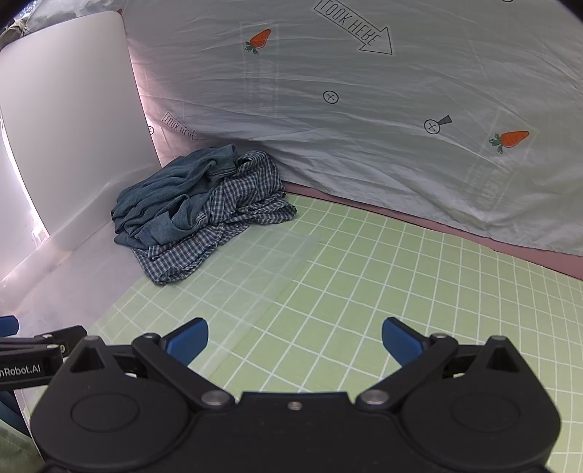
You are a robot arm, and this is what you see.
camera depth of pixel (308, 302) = 35.5cm
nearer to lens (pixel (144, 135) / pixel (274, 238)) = pixel (274, 238)
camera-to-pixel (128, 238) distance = 47.1cm
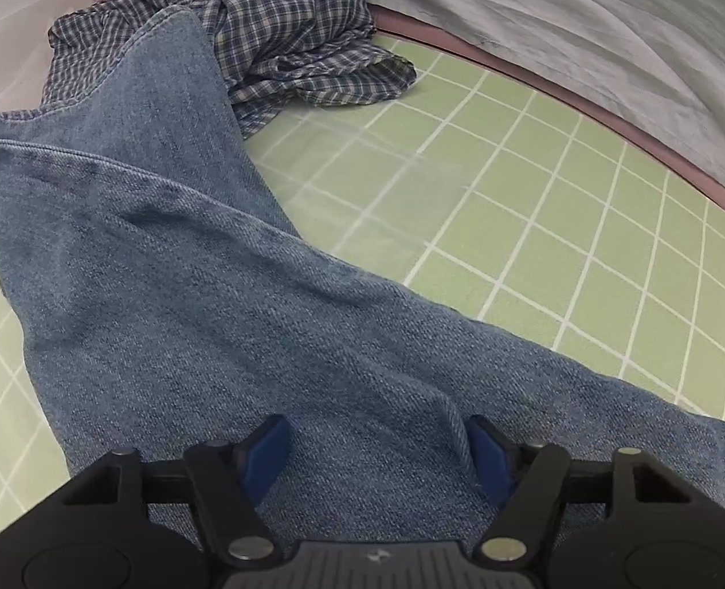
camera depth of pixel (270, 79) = 25.6cm
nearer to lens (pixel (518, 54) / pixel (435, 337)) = pixel (435, 337)
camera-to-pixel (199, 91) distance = 20.5cm
